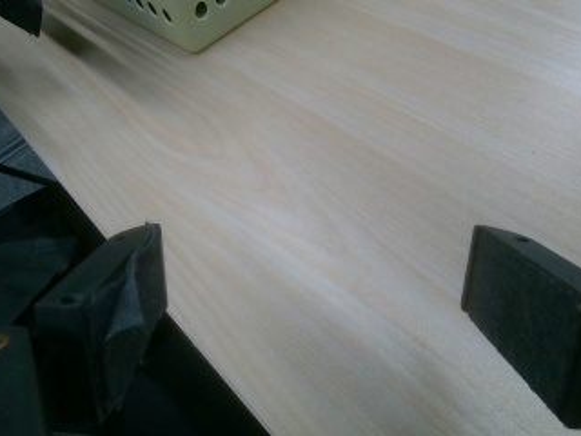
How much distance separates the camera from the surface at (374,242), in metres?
0.153

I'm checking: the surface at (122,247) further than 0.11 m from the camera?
No.

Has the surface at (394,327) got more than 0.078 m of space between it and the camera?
Yes.

